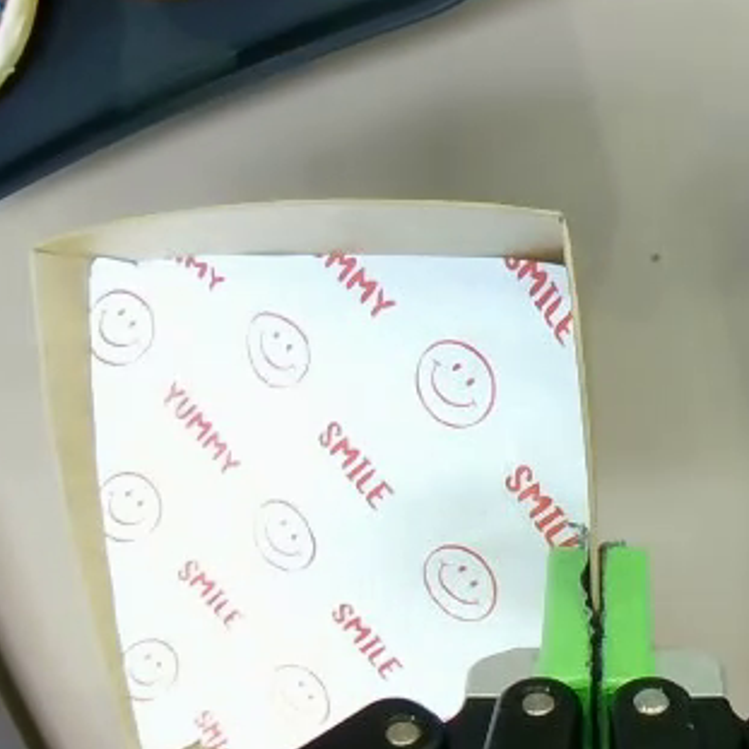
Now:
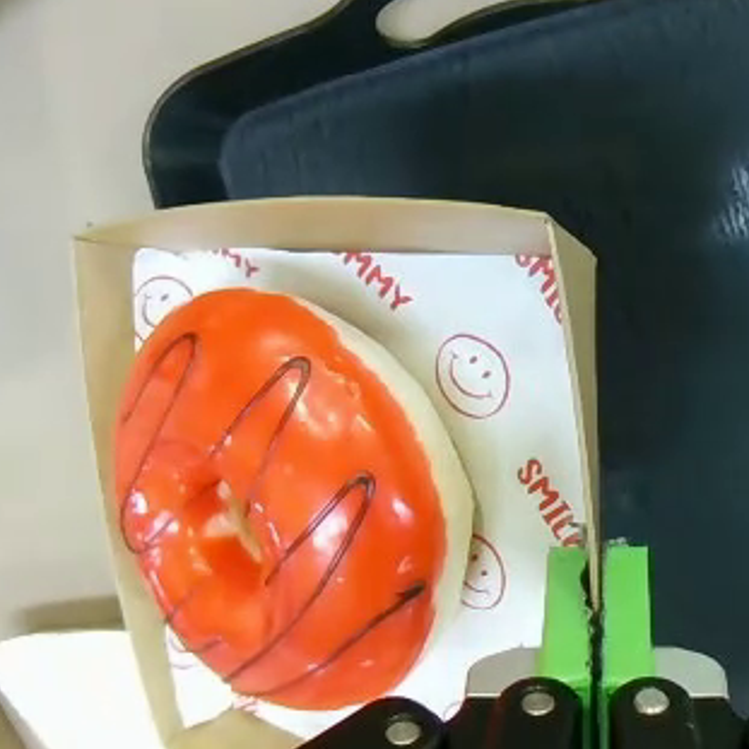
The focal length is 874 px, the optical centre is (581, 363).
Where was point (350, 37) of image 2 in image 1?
out of view
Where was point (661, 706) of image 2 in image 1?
on the gripper
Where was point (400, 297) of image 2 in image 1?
moved
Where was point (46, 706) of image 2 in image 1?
out of view
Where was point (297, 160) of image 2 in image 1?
out of view
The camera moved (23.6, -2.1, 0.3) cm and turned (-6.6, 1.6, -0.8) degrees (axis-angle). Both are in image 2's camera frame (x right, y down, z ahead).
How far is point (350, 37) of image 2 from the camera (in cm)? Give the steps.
Same point in image 1: out of view, so can't triangulate
Depth by eye ≈ 28.7 cm
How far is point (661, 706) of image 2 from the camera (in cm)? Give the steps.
Same point in image 1: it moves with the camera, so can't triangulate
Depth by eye ≈ 10.1 cm
